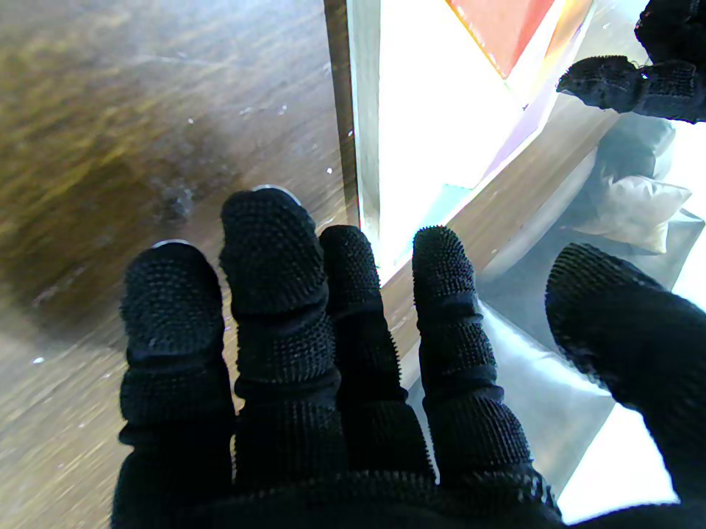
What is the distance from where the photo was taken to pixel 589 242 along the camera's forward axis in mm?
596

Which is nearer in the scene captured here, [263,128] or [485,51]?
[263,128]

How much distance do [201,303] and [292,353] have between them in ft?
0.06

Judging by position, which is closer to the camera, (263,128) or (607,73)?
(263,128)

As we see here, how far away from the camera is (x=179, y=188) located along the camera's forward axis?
3.59 inches

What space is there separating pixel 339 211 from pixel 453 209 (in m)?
0.10

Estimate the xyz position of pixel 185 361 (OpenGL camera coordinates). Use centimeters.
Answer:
(-3.1, -1.8, -7.4)

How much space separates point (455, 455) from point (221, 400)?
0.06 m

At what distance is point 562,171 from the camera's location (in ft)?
1.75

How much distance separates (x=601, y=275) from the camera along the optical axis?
2.83 inches

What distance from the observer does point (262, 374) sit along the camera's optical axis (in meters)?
0.07

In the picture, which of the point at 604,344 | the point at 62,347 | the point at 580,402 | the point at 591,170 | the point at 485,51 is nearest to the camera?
the point at 604,344

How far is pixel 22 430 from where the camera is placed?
0.10 meters

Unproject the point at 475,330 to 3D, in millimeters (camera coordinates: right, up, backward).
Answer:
(34, -18, -112)

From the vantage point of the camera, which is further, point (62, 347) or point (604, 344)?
point (62, 347)

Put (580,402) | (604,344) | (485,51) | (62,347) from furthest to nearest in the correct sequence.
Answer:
(580,402) > (485,51) > (62,347) > (604,344)

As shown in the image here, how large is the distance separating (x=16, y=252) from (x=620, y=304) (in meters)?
0.10

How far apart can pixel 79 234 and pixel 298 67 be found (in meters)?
0.06

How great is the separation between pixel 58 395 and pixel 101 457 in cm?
4.3

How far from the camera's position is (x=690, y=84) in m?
0.15

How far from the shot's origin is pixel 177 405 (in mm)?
77

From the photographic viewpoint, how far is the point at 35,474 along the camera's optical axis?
0.11 meters

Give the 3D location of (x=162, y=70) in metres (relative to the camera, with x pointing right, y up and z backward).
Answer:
(-0.035, 0.035, -0.072)
